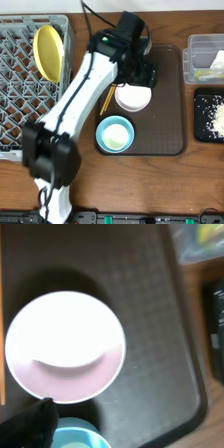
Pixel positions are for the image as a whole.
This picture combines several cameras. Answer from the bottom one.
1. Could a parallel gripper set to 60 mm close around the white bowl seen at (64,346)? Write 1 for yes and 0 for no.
0
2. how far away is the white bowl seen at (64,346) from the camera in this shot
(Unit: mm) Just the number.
253
